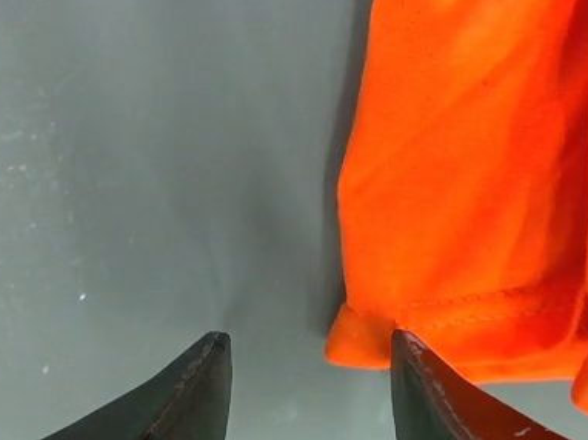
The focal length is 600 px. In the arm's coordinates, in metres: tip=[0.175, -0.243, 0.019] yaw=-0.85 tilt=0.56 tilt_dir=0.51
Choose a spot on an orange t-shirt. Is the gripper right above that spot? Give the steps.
Orange t-shirt: pixel (565, 183)
Going straight down, the gripper lands at: (305, 333)
Error right in the image ≈ 0.059 m
Error up in the image ≈ 0.040 m
Image right, in the arm's axes = (cos(yaw), sin(yaw)) = (cos(-0.85), sin(-0.85)) = (0.660, -0.751)
Image up, in the arm's axes = (-sin(yaw), cos(yaw)) = (0.751, 0.660)
Move = error right × image right + error up × image up = 0.059 × (0.660, -0.751) + 0.040 × (0.751, 0.660) = (0.069, -0.018) m
Target = tip + move = (0.175, -0.243) + (0.069, -0.018) = (0.244, -0.261) m
Distance to move = √(0.069² + (-0.018)²) = 0.071 m
Lined up (within 0.02 m)? 0.071 ≥ 0.02, so no
